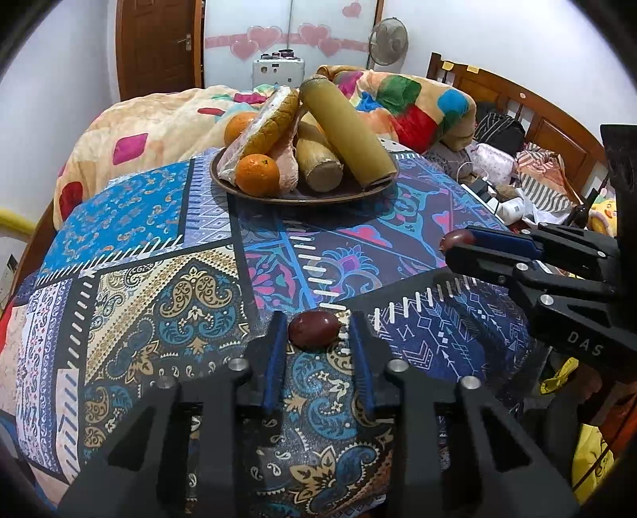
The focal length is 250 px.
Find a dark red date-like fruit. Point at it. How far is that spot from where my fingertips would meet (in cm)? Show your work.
Where the fingertips would meet: pixel (318, 320), depth ~ 13.1 cm
Dark red date-like fruit: pixel (313, 330), depth ~ 11.5 cm
Forward = object depth - fingertip depth = 11.5 - 13.1 = -1.6 cm
Right of the fingertips ~ -0.2 cm
Down from the fingertips ~ 0.1 cm
Total distance = sqrt(forward**2 + right**2 + down**2) = sqrt((-1.6)**2 + (-0.2)**2 + 0.1**2) = 1.6 cm
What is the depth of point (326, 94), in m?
0.18
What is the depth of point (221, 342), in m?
0.12
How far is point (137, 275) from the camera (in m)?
0.14
